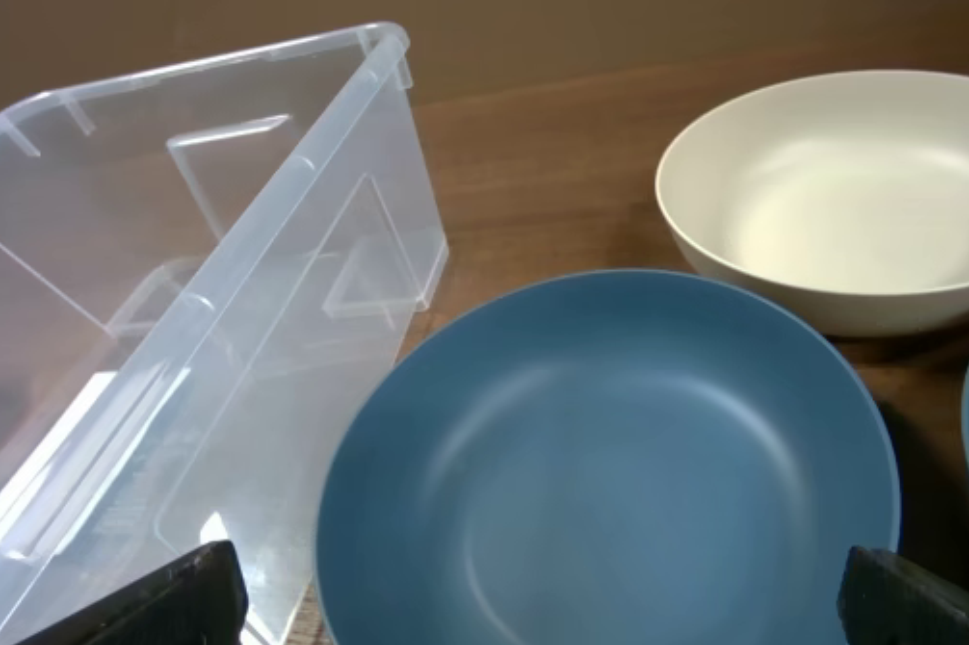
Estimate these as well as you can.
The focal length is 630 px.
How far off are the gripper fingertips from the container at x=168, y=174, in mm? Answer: 439
